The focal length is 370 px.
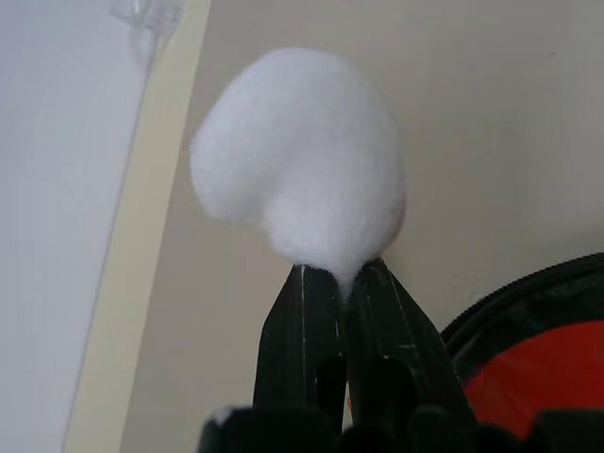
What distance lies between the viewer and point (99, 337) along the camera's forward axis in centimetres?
49.7

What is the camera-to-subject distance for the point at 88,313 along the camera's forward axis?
1.692ft

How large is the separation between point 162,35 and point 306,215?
59.5cm

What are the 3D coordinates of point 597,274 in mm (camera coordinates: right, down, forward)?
(72, 11, 89)

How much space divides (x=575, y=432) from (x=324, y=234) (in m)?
0.047

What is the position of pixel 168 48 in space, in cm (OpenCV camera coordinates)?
(-19.6, -26.5, 54.2)

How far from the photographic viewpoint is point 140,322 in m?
0.389

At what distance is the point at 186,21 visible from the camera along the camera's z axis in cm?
50.4

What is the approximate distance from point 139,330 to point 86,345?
190 mm

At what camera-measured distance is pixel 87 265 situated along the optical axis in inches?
20.44

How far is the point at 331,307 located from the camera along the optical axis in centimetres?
6.6

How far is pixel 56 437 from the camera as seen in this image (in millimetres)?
487

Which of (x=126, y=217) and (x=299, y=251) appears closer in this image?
(x=299, y=251)

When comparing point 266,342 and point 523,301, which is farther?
point 523,301

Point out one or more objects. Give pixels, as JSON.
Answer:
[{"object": "white pompom charm", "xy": [300, 156]}]

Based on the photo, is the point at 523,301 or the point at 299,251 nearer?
the point at 299,251

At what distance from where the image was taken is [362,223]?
7.1 centimetres
